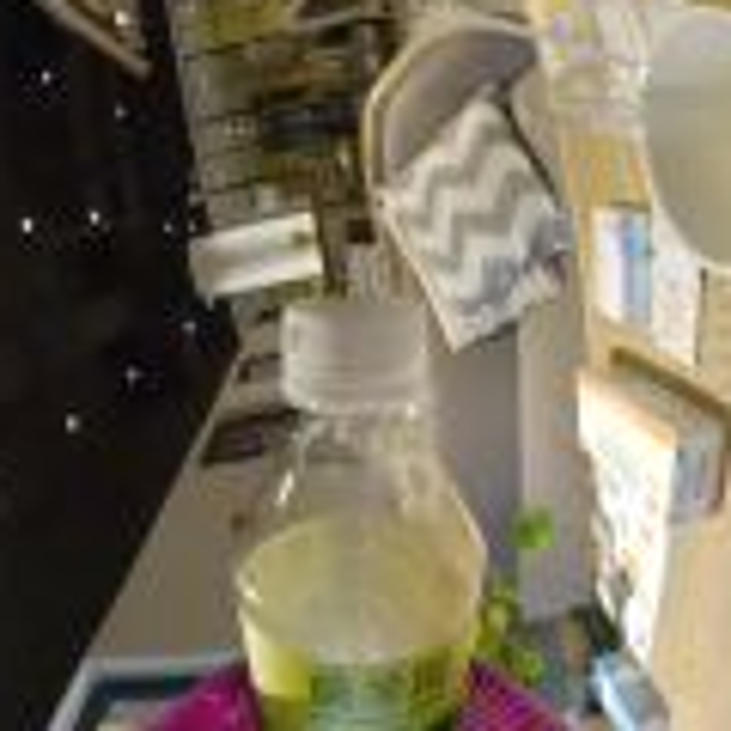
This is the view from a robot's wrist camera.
Prompt: Could you work out the distance between the surface at [216, 563] and the surface at [453, 386]? [m] Tell me briefly.
Response: About 1.72 m.

Prompt: which is deeper the surface at [197, 508] or the surface at [264, 350]
Answer in a sentence.
Response: The more distant is the surface at [264, 350].

Prompt: How far is the surface at [307, 222] located from the surface at [210, 167]? [m] Answer in a sentence.
Response: It's about 1.78 m.

Prompt: How big is the depth gap between the surface at [216, 563] and the surface at [453, 386]? [m] Tell me briefly.
Response: Roughly 1.03 m.

Prompt: Could you estimate how far the surface at [210, 167] is from the camera? [m] Tell me briefly.
Response: About 5.82 m from the camera.

Prompt: So how far away from us is the surface at [307, 222] in this picture? [m] Answer in a sentence.
Response: Its depth is about 5.03 m.

Prompt: Kindly provide the distance between the surface at [197, 508] and the surface at [264, 350]. [m] Answer in a sentence.
Response: They're about 3.52 m apart.

